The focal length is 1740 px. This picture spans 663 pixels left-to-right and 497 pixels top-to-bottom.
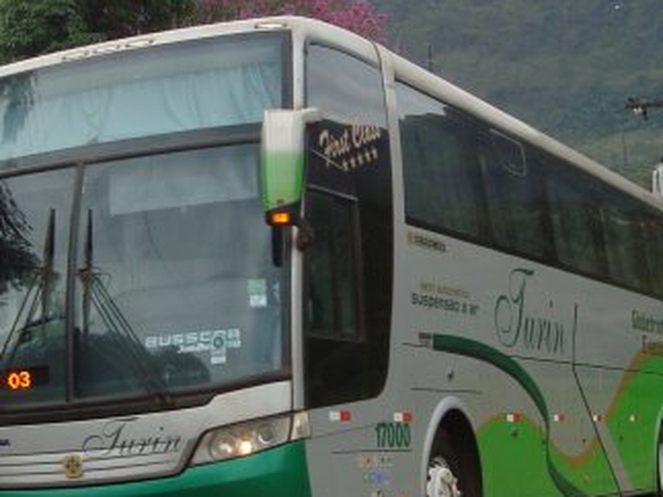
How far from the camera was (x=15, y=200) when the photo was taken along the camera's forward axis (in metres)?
10.4

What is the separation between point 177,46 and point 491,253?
3.57 m

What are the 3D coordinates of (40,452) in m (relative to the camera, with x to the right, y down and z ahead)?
(-1.64, 1.15, 9.85)

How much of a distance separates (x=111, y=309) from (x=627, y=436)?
28.2ft

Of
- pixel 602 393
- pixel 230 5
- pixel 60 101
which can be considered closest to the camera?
pixel 60 101

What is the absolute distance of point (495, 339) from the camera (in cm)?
1304

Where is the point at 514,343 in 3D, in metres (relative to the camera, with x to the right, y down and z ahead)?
(1.42, 0.74, 13.49)

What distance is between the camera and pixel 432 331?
1163 cm

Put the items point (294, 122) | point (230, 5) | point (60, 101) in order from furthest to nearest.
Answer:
point (230, 5) > point (60, 101) > point (294, 122)

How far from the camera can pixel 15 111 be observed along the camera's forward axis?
35.2 feet

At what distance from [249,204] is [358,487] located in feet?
5.96

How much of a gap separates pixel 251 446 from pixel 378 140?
2.49 m

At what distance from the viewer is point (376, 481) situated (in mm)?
10500

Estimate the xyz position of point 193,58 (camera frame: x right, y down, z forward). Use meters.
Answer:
(-0.83, -1.14, 10.44)

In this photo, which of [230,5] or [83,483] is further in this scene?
[230,5]

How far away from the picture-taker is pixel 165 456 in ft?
31.5

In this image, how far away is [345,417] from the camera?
10177 millimetres

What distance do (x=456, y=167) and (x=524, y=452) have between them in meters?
2.44

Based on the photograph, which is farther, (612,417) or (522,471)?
(612,417)

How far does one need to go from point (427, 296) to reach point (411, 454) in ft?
3.72

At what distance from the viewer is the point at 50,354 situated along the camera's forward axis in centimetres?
990

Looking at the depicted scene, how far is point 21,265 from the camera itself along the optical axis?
1013 cm

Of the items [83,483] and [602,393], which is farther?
[602,393]
